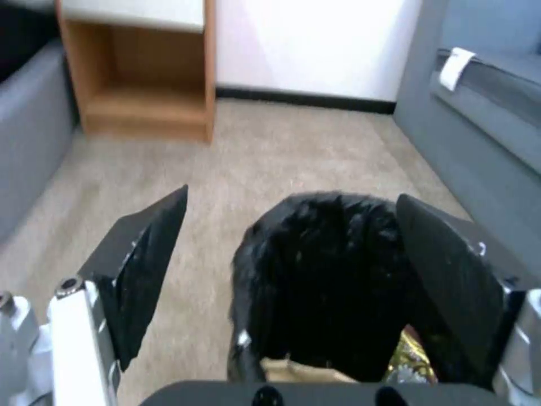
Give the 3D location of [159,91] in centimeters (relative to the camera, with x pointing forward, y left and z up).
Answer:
(101.1, 41.0, 30.5)

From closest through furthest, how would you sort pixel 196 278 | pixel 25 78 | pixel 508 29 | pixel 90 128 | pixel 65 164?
pixel 196 278 → pixel 25 78 → pixel 65 164 → pixel 90 128 → pixel 508 29

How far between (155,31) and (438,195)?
1101 mm

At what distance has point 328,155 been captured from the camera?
0.98m

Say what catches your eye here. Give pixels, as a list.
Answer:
- gold foil wrapper (411,361)

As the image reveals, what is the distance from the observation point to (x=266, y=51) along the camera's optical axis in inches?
44.50

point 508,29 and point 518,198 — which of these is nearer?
point 518,198

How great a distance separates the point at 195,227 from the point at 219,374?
0.29 m

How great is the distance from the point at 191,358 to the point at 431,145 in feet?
3.20

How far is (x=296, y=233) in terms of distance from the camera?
0.998 feet

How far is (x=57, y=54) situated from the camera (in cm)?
78.6

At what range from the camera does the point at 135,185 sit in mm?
745

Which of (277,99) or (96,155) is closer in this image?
(96,155)

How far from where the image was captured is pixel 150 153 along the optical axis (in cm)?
85.5

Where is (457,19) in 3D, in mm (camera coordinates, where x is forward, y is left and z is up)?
(992, -679, 497)

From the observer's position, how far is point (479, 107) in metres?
0.79

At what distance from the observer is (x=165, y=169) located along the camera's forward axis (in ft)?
2.65

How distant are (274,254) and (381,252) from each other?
13.6cm
